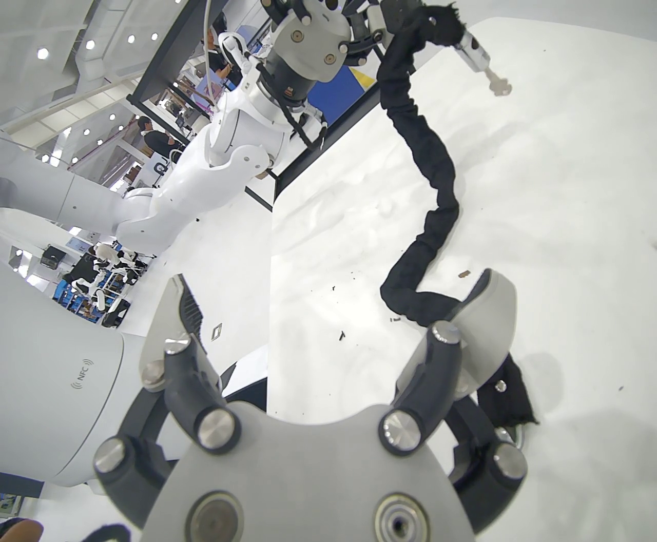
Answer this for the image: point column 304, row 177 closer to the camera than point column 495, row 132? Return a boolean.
False
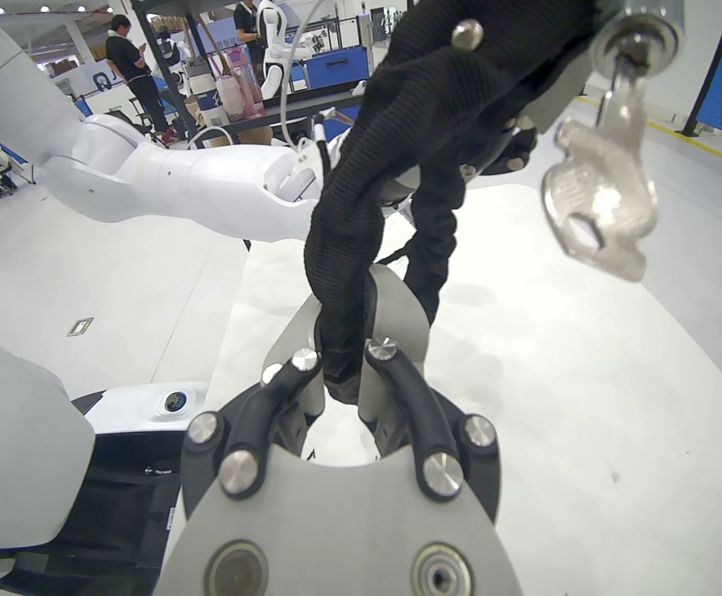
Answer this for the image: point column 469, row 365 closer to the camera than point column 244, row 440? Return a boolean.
False
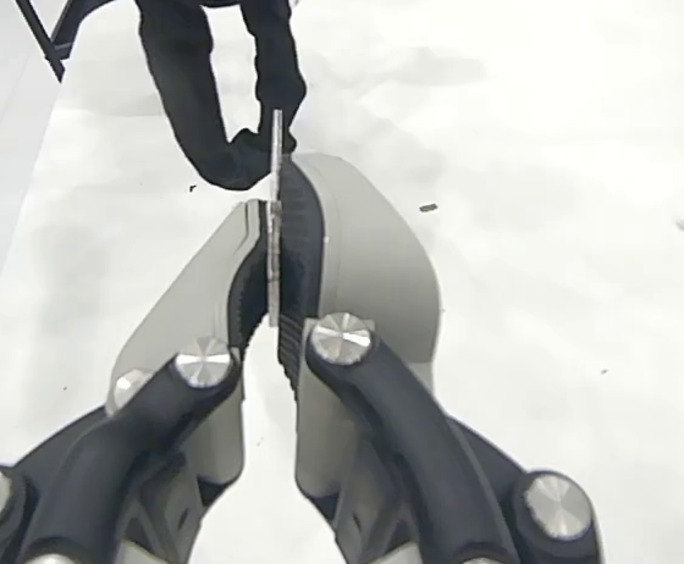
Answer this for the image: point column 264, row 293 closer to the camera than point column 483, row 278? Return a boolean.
True
